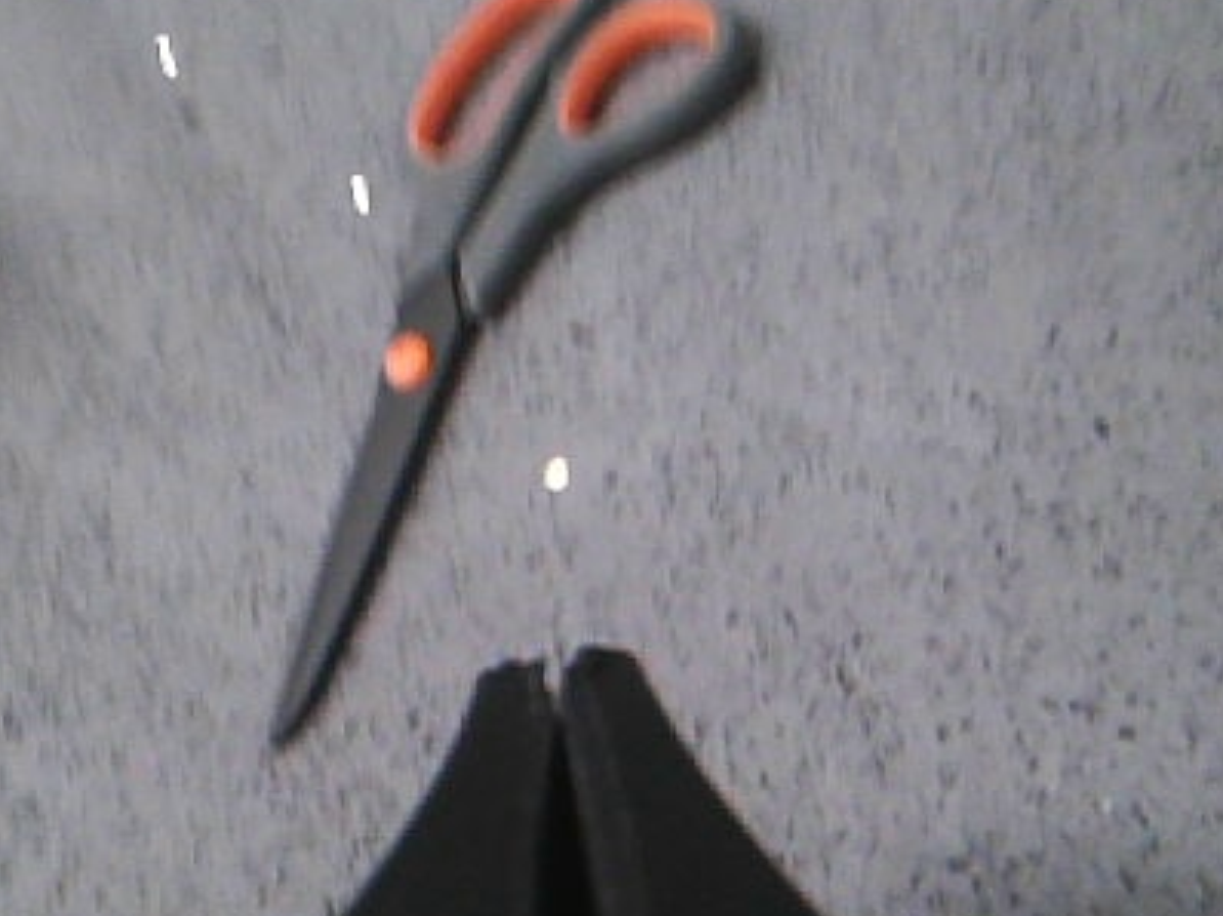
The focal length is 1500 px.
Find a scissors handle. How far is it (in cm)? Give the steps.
Position in the image: (570, 158)
Endpoints: (461, 243), (723, 10)
Apparent size = sqrt((723 - 461)^2 + (243 - 10)^2) = 351 px
Physical size: about 7.7 cm
Depth = focal length * physical size / apparent size = 1500 * 7.7 / 351 = 32.9 cm
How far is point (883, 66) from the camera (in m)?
0.32
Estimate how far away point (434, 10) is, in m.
0.39
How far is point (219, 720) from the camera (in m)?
0.27
